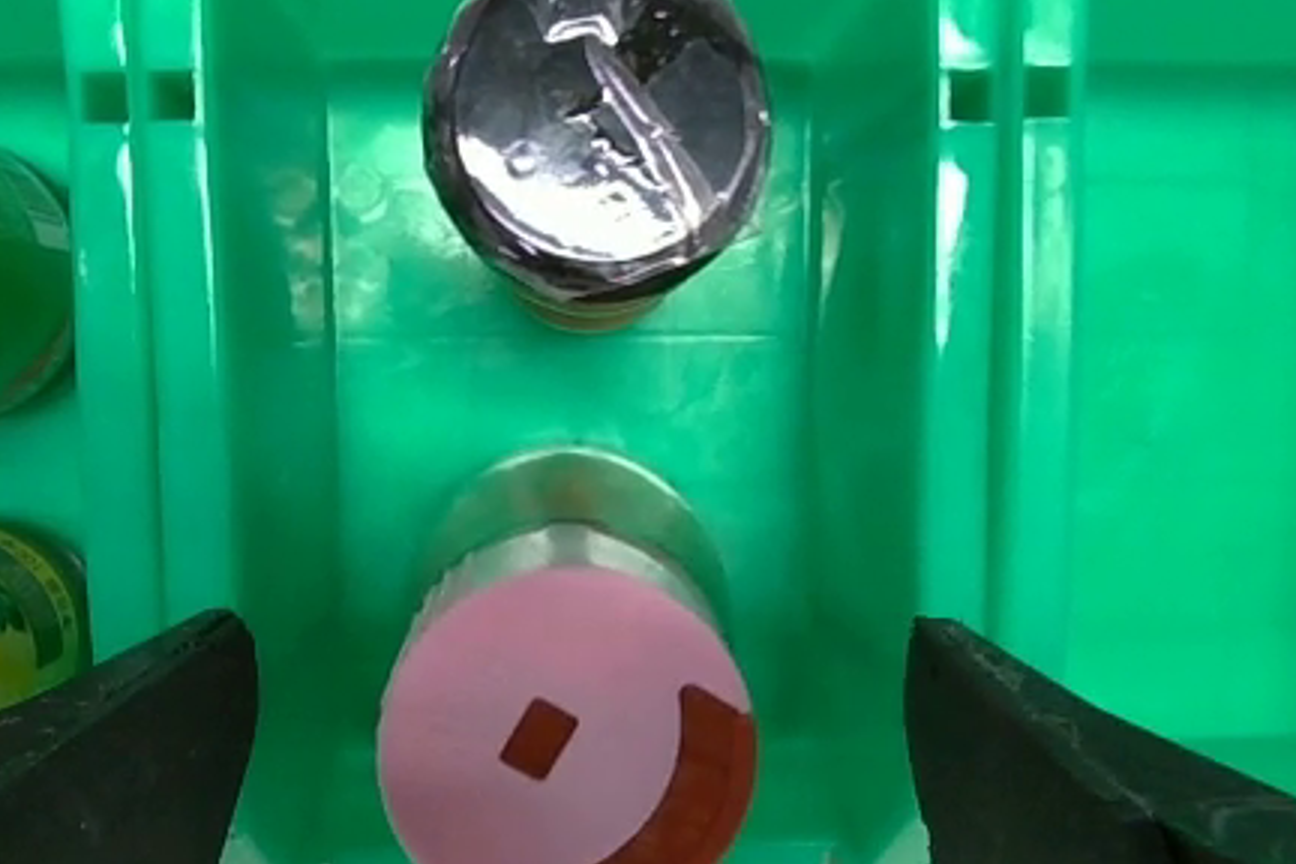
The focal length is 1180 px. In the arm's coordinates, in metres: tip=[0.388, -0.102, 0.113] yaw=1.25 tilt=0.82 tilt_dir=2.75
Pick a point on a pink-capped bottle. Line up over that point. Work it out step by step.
Pink-capped bottle: pixel (565, 769)
Spot straight below the gripper: (574, 641)
Offset right in the image ~ -0.001 m
Offset up in the image ~ -0.014 m
Image right, in the arm's axes = (cos(yaw), sin(yaw)) = (cos(1.25), sin(1.25)) = (0.315, 0.949)
Image up, in the arm's axes = (-sin(yaw), cos(yaw)) = (-0.949, 0.315)
Move = offset right * image right + offset up * image up = -0.001 * (0.315, 0.949) + (-0.014) * (-0.949, 0.315) = (0.013, -0.005) m
New position = tip + move = (0.388, -0.102) + (0.013, -0.005) = (0.401, -0.107) m
Length of the move = sqrt(0.013**2 + (-0.005)**2) = 0.014 m
Lined up before moving (within 0.02 m)? 0.014 < 0.02, so yes
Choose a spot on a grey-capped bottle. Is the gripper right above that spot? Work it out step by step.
Grey-capped bottle: pixel (595, 115)
Spot straight below the gripper: (574, 641)
Offset right in the image ~ 0.003 m
Offset up in the image ~ 0.062 m
Image right, in the arm's axes = (cos(yaw), sin(yaw)) = (cos(1.25), sin(1.25)) = (0.315, 0.949)
Image up, in the arm's axes = (-sin(yaw), cos(yaw)) = (-0.949, 0.315)
Move = offset right * image right + offset up * image up = 0.003 * (0.315, 0.949) + 0.062 * (-0.949, 0.315) = (-0.058, 0.022) m
New position = tip + move = (0.388, -0.102) + (-0.058, 0.022) = (0.330, -0.080) m
Length of the move = sqrt((-0.058)**2 + 0.022**2) = 0.062 m
Lined up (within 0.02 m)? 0.062 >= 0.02, so no
